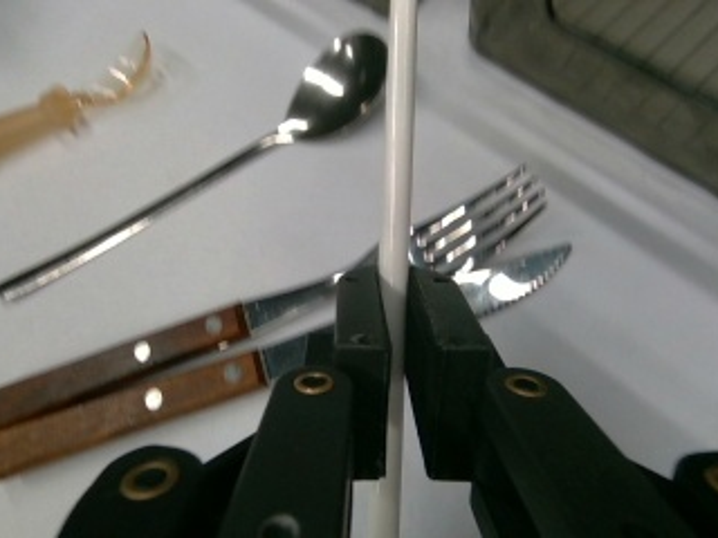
which of the spot at pixel (200, 182) and the spot at pixel (84, 373) does the camera see from farther away
the spot at pixel (200, 182)

Is it the spot at pixel (642, 458) or the spot at pixel (438, 110) that's farther from the camera?
the spot at pixel (438, 110)

What is the distance between the camera and the spot at pixel (79, 350)?
approx. 0.177m

